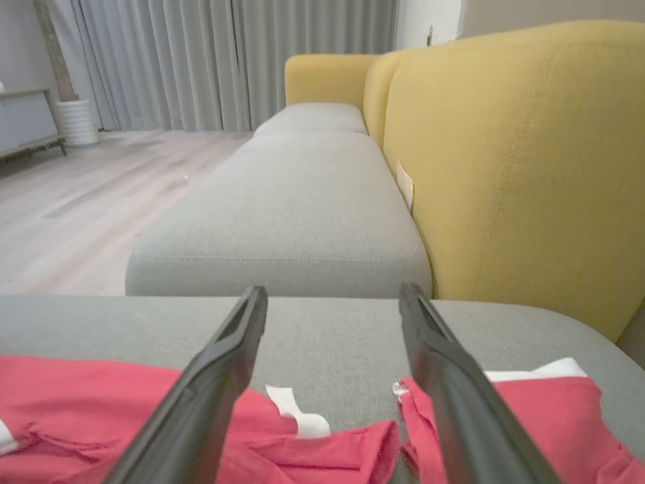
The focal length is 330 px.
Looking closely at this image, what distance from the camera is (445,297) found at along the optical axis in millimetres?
565

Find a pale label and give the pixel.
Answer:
(404, 185)

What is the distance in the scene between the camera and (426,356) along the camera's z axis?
0.256 feet

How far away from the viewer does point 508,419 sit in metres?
0.058

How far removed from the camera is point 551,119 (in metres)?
0.386

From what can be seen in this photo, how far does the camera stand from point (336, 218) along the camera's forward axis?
2.130 ft

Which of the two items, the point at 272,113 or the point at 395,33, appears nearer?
the point at 395,33

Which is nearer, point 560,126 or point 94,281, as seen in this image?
point 560,126

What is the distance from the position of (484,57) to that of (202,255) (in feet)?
1.814

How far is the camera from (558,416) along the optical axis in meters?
0.198

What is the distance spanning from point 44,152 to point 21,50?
0.789 metres

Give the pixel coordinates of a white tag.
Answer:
[301,415]

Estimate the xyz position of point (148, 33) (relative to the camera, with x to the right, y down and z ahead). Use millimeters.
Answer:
(-1633, -1954, 3227)

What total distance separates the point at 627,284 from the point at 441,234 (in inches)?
11.04

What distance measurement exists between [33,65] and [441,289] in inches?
146.15

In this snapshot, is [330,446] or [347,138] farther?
[347,138]

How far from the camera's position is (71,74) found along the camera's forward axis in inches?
124.63

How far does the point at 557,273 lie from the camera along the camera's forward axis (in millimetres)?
460

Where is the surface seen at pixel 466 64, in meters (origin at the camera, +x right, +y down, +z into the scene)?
(0.247, -0.304, 0.581)
